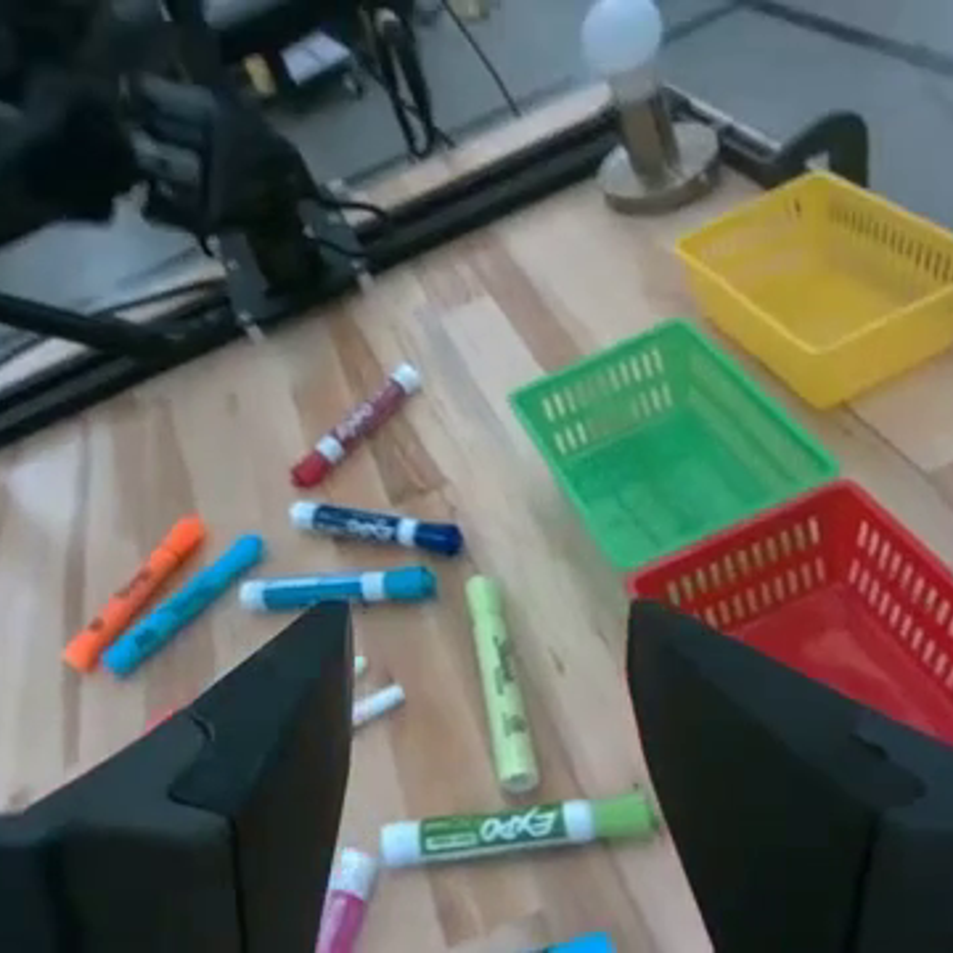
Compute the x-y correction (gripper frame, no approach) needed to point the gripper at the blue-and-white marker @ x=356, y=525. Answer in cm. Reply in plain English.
To line the gripper up with the blue-and-white marker @ x=356, y=525 in its own frame, it should move 4.3 cm to the left and 15.5 cm down.
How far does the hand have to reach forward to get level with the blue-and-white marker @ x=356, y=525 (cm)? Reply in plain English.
To be level with the blue-and-white marker @ x=356, y=525, the gripper must still advance 38.7 cm.
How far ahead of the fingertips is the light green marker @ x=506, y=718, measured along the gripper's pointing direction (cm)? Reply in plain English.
Looking down the gripper's axis, the fingertips are behind the light green marker @ x=506, y=718 by 24.1 cm.
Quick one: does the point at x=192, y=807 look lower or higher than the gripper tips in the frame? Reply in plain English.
The point at x=192, y=807 is lower in the frame.
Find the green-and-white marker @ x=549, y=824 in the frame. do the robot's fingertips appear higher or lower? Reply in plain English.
The robot's fingertips are higher in the frame.
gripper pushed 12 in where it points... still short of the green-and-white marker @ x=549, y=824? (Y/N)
N
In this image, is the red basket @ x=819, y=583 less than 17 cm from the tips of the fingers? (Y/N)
N
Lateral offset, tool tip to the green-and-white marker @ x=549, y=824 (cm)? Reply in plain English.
With respect to the gripper tips, the lateral displacement of the green-and-white marker @ x=549, y=824 is 4.9 cm to the right.
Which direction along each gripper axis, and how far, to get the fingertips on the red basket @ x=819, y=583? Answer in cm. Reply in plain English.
Measured from the fingertips in the end effector's frame, the red basket @ x=819, y=583 lies 18.4 cm to the right, 13.2 cm down and 26.7 cm forward.
